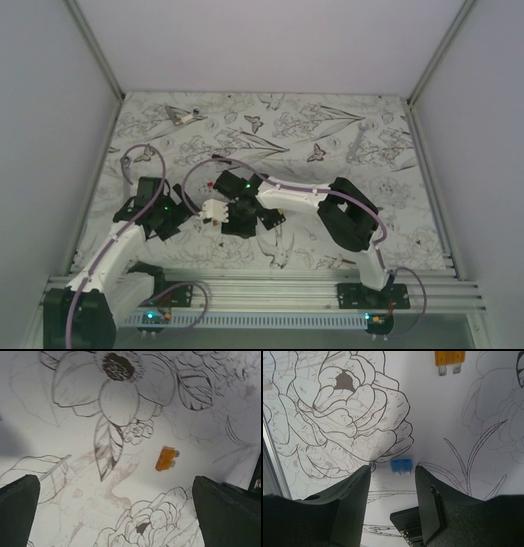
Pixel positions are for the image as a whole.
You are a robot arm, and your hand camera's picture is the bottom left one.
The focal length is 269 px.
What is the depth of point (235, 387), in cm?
21.7
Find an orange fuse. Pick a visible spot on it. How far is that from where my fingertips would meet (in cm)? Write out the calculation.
Where the fingertips would meet: pixel (106, 481), depth ≈ 15.0 cm
Orange fuse: pixel (166, 459), depth ≈ 21.8 cm
Ahead = object depth - fingertip depth = 21.8 - 15.0 = 6.8 cm
Right of the fingertips ≈ 4.6 cm
Down from the fingertips ≈ -1.0 cm
Straight-line distance = √(ahead² + right² + down²) = √(6.8² + 4.6² + (-1.0)²) = 8.3 cm
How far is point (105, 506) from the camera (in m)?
0.22
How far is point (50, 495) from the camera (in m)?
0.19
